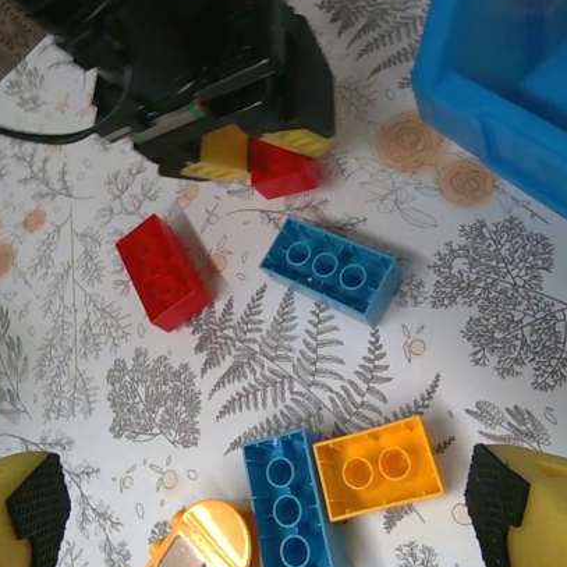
In a horizontally flipped copy of this photo, which side would the blue brick located at 335,270 be on compared with the square red plastic brick located at 170,289, right or left?
=> left
Which direction should a lid resting on the square red plastic brick located at 170,289 be shifted in the image to cover the blue brick located at 335,270 instead, left or right?
=> right
